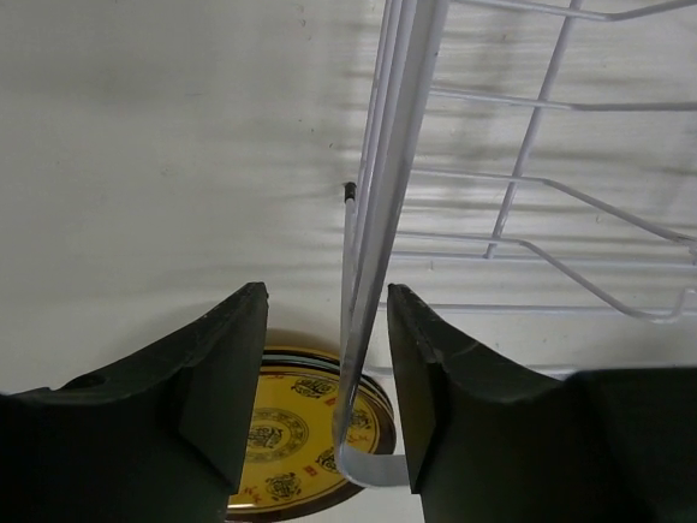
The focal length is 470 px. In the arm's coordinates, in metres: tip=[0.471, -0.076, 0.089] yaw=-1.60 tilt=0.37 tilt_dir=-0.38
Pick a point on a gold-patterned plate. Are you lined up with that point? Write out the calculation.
Gold-patterned plate: pixel (292, 480)
Going straight down, the gripper lands at: (308, 196)
Gap right in the image ≈ -0.019 m
Gap up in the image ≈ -0.199 m
Image right, in the arm's axes = (cos(yaw), sin(yaw)) = (cos(-1.60), sin(-1.60)) = (-0.029, -1.000)
Image up, in the arm's axes = (-sin(yaw), cos(yaw)) = (1.000, -0.029)
Move = gap right × image right + gap up × image up = -0.019 × (-0.029, -1.000) + (-0.199) × (1.000, -0.029) = (-0.198, 0.025) m
Goal = tip + move = (0.471, -0.076) + (-0.198, 0.025) = (0.273, -0.051) m
Length of the move = √((-0.198)² + 0.025²) = 0.200 m
Lined up (within 0.02 m)? 0.200 ≥ 0.02, so no
